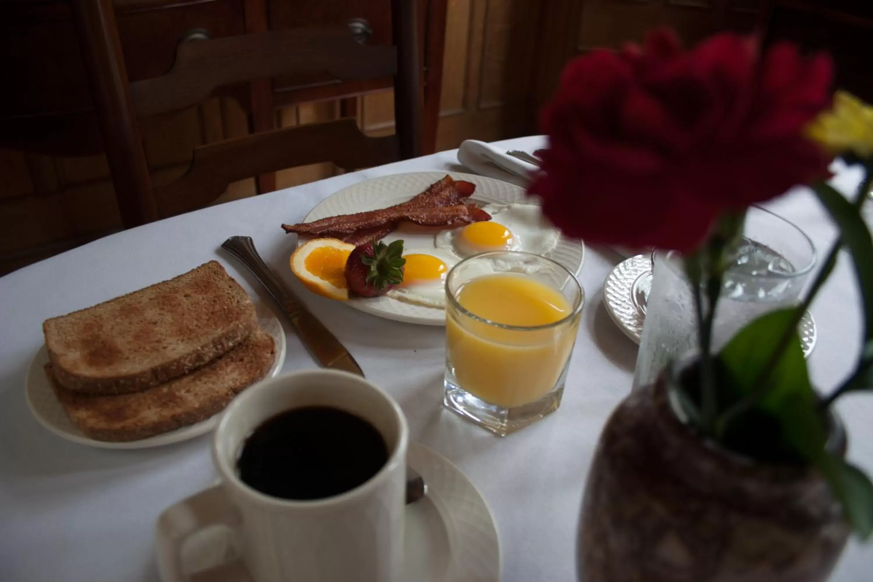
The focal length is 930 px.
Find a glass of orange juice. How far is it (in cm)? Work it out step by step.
Position in the image: (508, 337)
Endpoints: (496, 433), (522, 253)
Span in pixels = √((522 − 496)² + (433 − 253)²) = 182 px
Physical span ≈ 10.9 cm
Depth = focal length × physical span ÷ span in pixels = 930 × 10.9 ÷ 182 = 55.7 cm
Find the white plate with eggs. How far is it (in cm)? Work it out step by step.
Position in the image: (447, 240)
Endpoints: (305, 222), (580, 243)
Span in pixels = √((580 − 305)² + (243 − 222)²) = 276 px
Physical span ≈ 22.2 cm
Depth = focal length × physical span ÷ span in pixels = 930 × 22.2 ÷ 276 = 74.8 cm
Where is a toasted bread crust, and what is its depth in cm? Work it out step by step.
Position in the image: (169, 396)
Endpoints: (73, 424), (274, 359)
Span in pixels = √((274 − 73)² + (424 − 359)²) = 211 px
Physical span ≈ 12.3 cm
Depth = focal length × physical span ÷ span in pixels = 930 × 12.3 ÷ 211 = 54.2 cm
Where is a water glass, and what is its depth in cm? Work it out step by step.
Position in the image: (741, 292)
Endpoints: (636, 357), (807, 237)
Span in pixels = √((807 − 636)² + (357 − 237)²) = 209 px
Physical span ≈ 12.0 cm
Depth = focal length × physical span ÷ span in pixels = 930 × 12.0 ÷ 209 = 53.4 cm
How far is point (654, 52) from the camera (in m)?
0.34
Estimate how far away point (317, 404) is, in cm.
47.6
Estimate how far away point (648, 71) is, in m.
0.33
